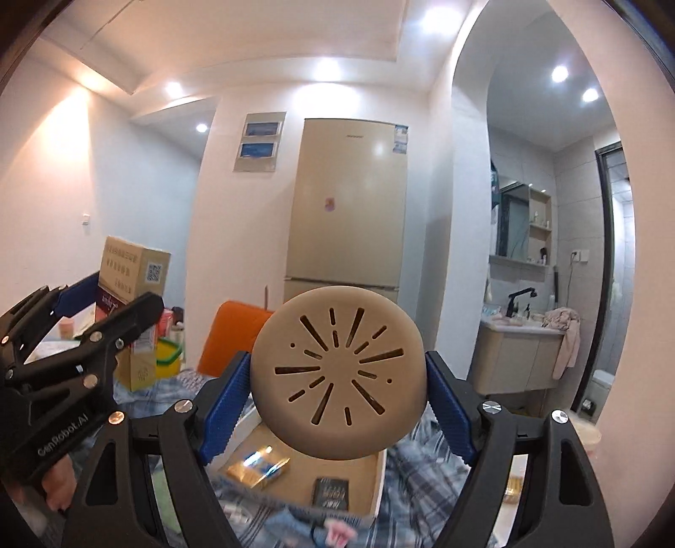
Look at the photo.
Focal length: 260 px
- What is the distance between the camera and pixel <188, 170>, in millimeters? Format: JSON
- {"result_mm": 2891}
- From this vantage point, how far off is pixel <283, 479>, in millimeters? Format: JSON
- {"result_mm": 301}
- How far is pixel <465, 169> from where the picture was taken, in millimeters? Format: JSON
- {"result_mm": 1157}
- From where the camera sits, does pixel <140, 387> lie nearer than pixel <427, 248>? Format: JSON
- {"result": true}
